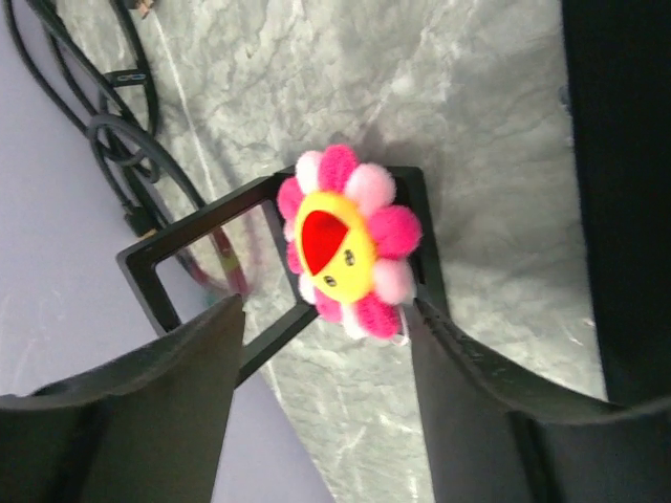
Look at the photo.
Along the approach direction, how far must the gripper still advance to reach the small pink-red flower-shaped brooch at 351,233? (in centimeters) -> Roughly 1.7 cm.
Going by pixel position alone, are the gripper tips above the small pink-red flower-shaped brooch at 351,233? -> No.
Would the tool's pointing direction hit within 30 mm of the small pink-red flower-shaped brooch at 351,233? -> Yes.
